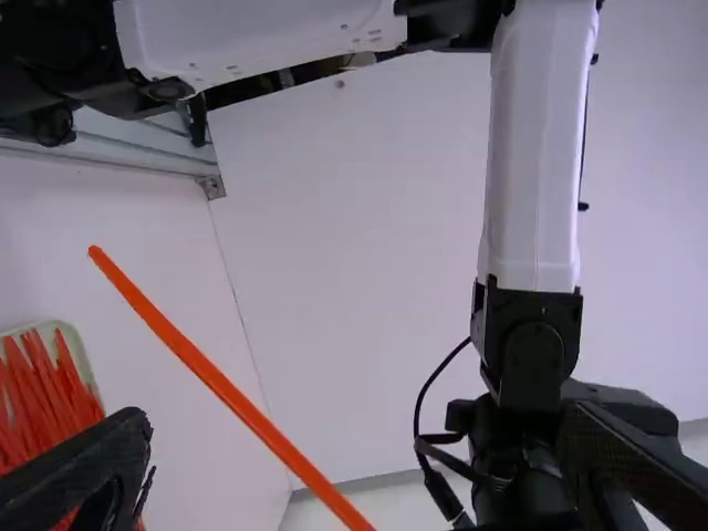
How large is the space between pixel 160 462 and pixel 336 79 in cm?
65.8

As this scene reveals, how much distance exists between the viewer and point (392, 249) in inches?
31.68

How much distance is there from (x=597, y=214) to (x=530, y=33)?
1.985 ft

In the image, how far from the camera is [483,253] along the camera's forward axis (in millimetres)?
292

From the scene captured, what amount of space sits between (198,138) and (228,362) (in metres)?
0.384

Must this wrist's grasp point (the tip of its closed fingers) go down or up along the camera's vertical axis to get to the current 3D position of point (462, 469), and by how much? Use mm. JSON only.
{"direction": "down", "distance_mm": 90}

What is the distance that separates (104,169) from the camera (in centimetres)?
53.7

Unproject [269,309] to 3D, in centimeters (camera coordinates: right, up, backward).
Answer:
(-16.6, -7.4, -84.0)

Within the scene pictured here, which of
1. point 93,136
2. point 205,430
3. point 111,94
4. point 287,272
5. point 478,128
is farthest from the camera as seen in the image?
point 287,272

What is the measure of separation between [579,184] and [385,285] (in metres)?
0.564

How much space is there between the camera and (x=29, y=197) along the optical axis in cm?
41.6

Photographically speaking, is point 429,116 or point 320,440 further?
point 320,440

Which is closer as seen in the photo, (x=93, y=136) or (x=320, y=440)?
(x=93, y=136)

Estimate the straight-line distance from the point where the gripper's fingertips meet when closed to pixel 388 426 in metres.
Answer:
0.815

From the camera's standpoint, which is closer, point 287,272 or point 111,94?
point 111,94

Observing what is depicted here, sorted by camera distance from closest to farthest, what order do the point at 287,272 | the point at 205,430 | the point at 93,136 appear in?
the point at 93,136 < the point at 205,430 < the point at 287,272

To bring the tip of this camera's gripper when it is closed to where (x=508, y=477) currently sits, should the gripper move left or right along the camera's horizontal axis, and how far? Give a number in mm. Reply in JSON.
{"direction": "right", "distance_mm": 87}

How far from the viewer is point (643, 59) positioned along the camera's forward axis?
0.721m

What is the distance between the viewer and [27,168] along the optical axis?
421 millimetres

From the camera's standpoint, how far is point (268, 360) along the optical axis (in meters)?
0.855

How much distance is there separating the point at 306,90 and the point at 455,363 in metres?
0.576

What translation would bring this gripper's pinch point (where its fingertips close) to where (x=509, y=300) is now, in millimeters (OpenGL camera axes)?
(94, 17, -172)

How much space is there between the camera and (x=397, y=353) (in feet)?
2.737

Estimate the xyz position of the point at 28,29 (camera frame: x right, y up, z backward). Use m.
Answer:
(-0.212, 0.156, -0.279)

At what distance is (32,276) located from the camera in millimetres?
400

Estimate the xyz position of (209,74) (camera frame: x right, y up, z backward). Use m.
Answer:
(-0.102, 0.138, -0.303)

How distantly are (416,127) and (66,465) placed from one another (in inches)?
30.39
